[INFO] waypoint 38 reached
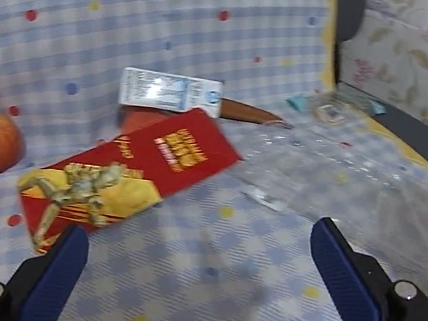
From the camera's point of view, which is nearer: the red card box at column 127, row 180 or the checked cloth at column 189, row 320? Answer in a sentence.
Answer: Between the checked cloth at column 189, row 320 and the red card box at column 127, row 180, the nearer to the camera turns out to be the checked cloth.
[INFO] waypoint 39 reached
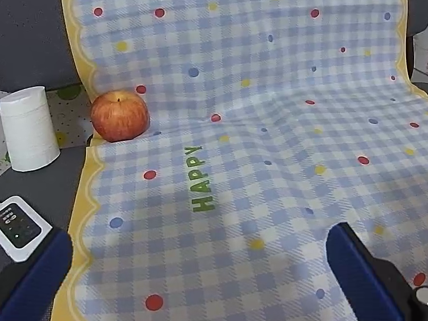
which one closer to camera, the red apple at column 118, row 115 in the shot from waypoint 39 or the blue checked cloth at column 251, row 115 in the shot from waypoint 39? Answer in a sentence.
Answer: In the comparison between the red apple at column 118, row 115 in the shot from waypoint 39 and the blue checked cloth at column 251, row 115 in the shot from waypoint 39, the closer to the camera is the red apple.
